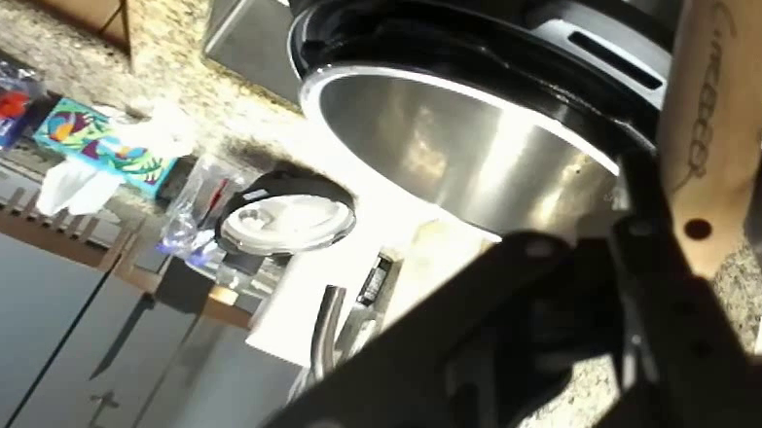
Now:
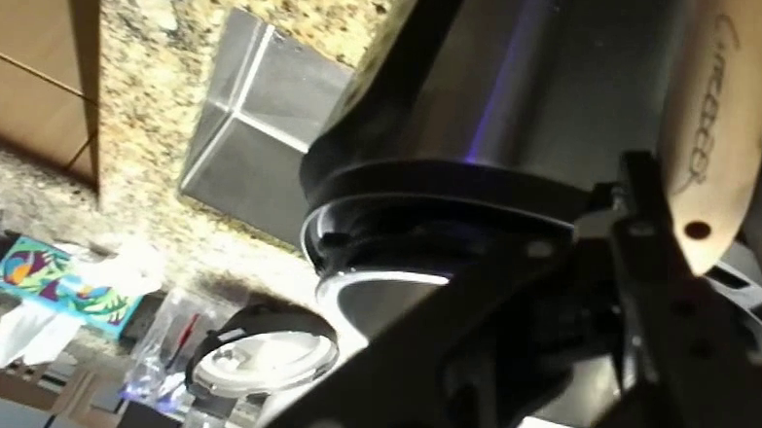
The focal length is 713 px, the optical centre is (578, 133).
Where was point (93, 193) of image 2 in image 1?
[126, 55]
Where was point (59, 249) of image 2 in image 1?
[98, 111]
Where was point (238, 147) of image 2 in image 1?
[259, 16]
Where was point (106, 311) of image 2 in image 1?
[143, 171]
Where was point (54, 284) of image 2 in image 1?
[95, 143]
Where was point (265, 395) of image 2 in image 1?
[288, 255]
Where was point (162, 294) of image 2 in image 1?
[193, 158]
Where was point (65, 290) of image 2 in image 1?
[105, 149]
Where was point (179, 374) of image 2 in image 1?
[209, 230]
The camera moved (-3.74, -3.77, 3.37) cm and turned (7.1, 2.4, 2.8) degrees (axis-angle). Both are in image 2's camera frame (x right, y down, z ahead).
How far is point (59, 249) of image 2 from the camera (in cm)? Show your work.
Same point in image 1: (98, 111)
Lens distortion: small
Corrected for the turn = (98, 111) rotated by (-7.1, -2.4, -2.8) degrees = (52, 225)
Shift in y = 225 − 249 = -24 px
Pixels from centre = 225 − 133 = 92 px
Depth = (focal length × move down − pixels from centre × move ahead) ÷ shift = (713 × (-3.77) − 92 × 3.37) ÷ (-24) = (-2688.01 − 310.04) ÷ (-24) = -2998.05 ÷ (-24) = 124.9 cm
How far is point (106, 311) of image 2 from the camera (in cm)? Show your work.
Same point in image 1: (143, 171)
Lens distortion: small
Corrected for the turn = (143, 171) rotated by (-7.1, -2.4, -2.8) degrees = (98, 286)
Shift in y = 286 − 311 = -25 px
Pixels from centre = 286 − 133 = 153 px
Depth = (focal length × move down − pixels from centre × move ahead) ÷ shift = (713 × (-3.77) − 153 × 3.37) ÷ (-25) = (-2688.01 − 515.61) ÷ (-25) = -3203.62 ÷ (-25) = 128.1 cm
